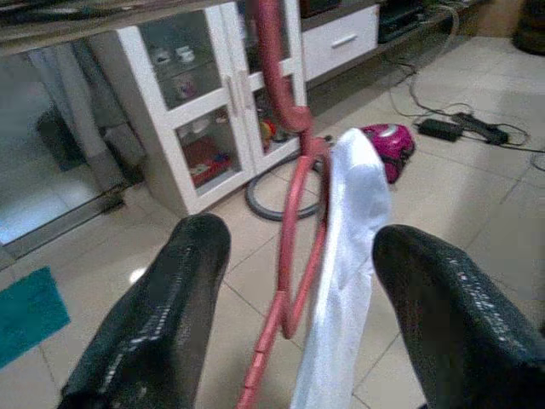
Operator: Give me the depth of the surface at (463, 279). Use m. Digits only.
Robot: 0.068
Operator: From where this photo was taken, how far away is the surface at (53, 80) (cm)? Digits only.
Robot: 110.3
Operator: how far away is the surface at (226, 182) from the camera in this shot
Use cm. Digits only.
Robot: 133.2
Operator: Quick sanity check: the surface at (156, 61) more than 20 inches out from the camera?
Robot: Yes.
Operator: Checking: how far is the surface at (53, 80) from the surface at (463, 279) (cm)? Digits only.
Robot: 134.1
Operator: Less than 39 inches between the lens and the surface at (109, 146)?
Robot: No.
